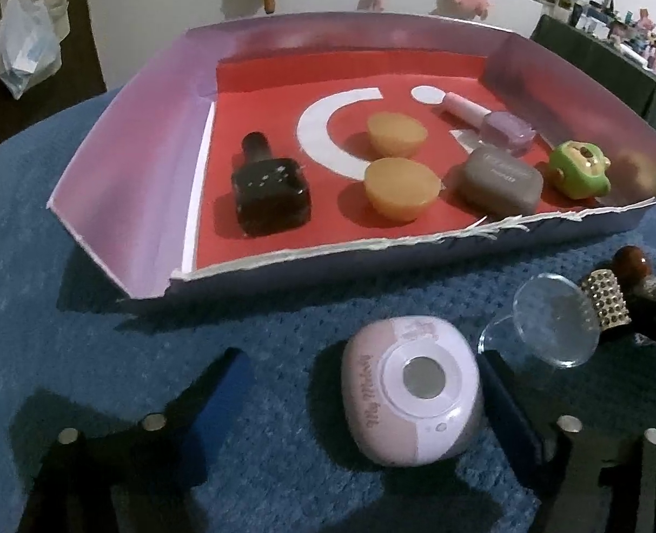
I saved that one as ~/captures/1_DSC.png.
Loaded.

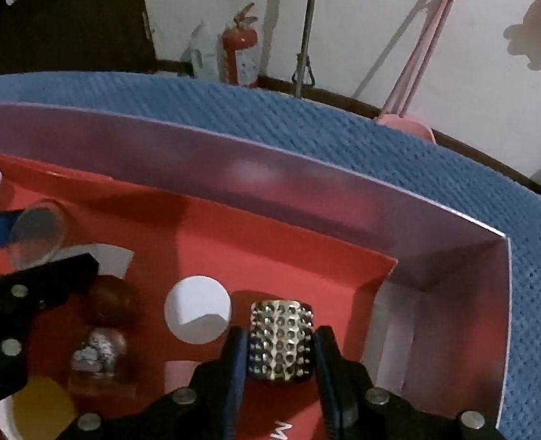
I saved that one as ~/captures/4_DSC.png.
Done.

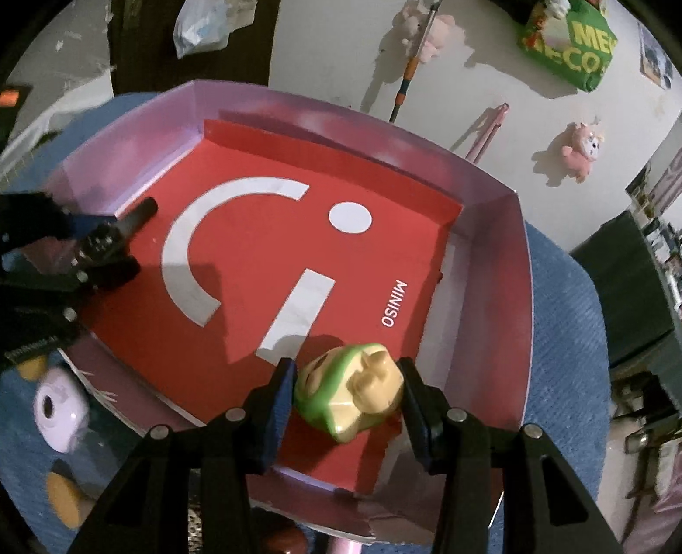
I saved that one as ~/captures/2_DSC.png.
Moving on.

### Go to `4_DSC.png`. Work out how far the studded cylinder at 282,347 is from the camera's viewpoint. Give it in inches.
4.3 inches

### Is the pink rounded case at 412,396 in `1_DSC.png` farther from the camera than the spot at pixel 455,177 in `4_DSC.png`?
no

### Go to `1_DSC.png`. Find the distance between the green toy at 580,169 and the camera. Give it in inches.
6.1 inches

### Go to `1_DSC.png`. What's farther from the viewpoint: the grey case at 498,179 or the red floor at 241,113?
the red floor

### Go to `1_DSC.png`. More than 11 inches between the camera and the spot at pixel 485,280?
no

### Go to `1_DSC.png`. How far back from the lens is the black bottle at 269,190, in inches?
5.7 inches

